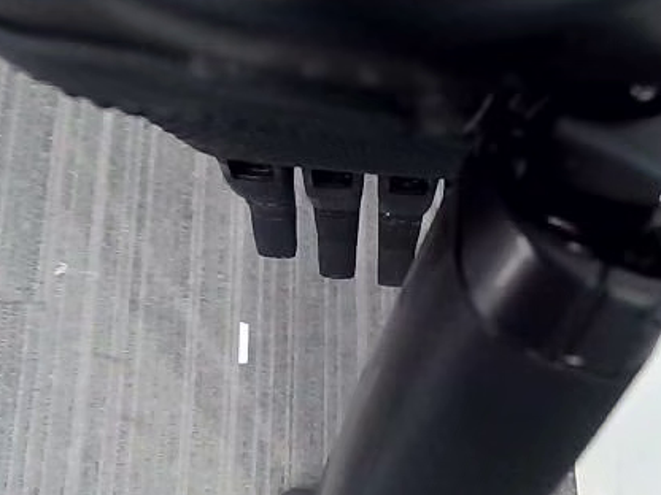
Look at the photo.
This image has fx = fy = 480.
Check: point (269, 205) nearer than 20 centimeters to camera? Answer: yes
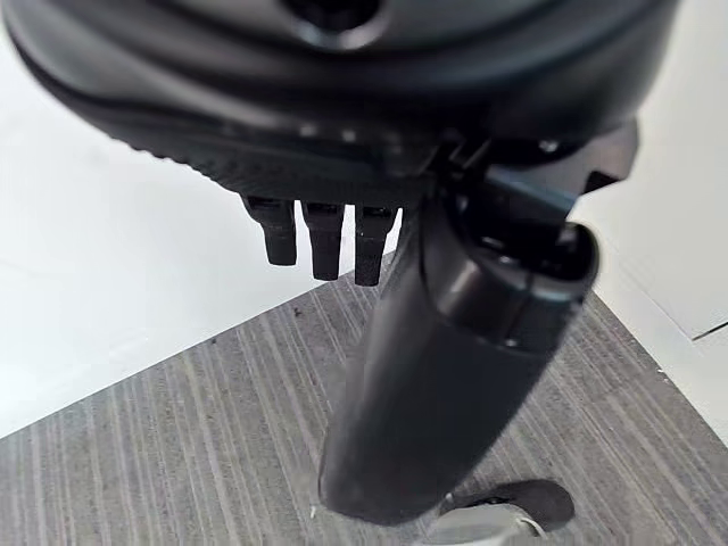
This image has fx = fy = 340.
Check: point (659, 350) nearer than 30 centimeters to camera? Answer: no
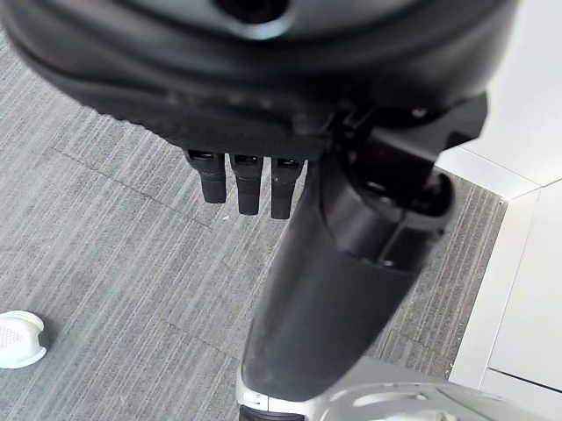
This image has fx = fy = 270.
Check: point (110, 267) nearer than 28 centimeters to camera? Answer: no
